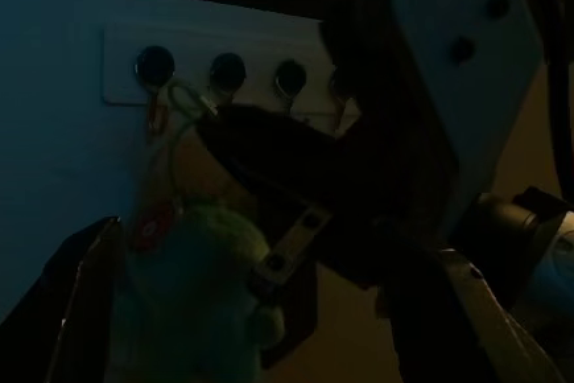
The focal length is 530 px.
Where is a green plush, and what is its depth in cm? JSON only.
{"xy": [188, 316], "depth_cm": 22.7}
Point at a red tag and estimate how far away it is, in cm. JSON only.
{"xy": [155, 222], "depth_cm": 23.8}
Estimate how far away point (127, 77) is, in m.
0.251
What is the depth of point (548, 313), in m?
0.162
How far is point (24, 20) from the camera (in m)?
0.224
